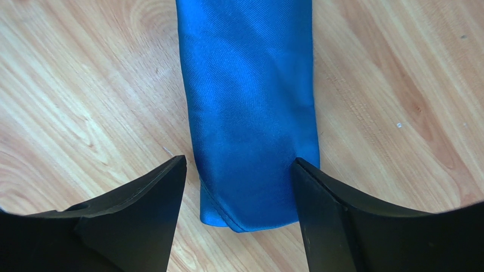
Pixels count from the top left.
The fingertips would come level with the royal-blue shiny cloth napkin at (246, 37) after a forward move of 4.5 cm.
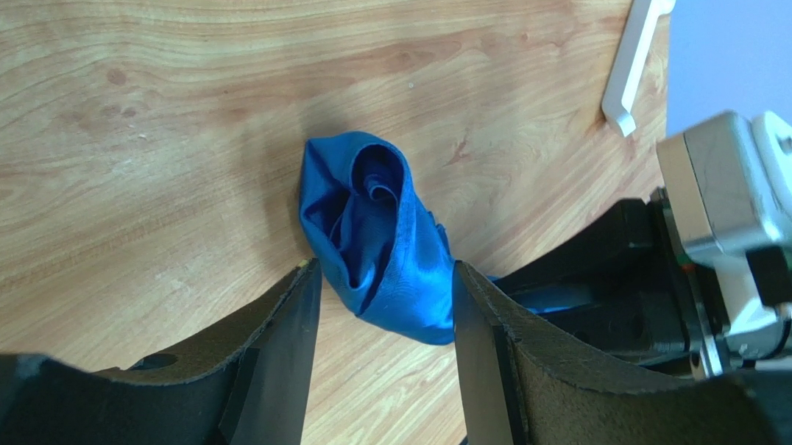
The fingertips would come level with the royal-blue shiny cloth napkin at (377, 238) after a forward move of 3.3 cm.
